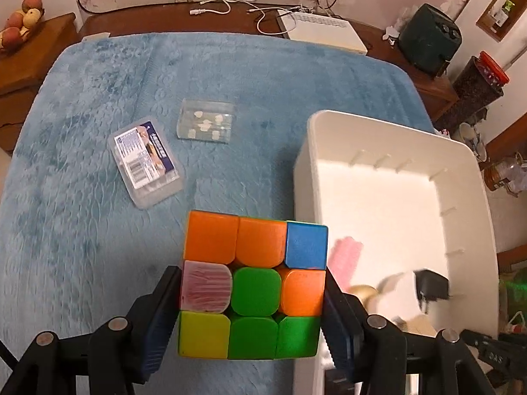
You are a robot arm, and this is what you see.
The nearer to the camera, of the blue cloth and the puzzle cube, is the puzzle cube.
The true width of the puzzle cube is 17 millimetres.
